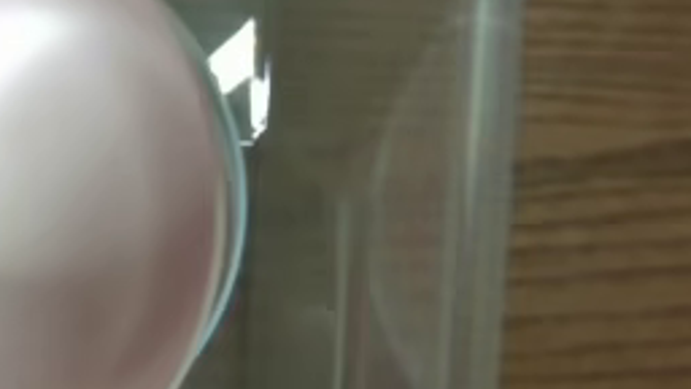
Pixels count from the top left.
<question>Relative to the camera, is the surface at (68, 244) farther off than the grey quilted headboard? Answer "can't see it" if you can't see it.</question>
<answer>can't see it</answer>
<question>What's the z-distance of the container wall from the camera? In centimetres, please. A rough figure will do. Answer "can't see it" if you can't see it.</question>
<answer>About 26 cm</answer>
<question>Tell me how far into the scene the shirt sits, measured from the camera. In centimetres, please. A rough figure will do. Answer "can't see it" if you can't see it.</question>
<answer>can't see it</answer>
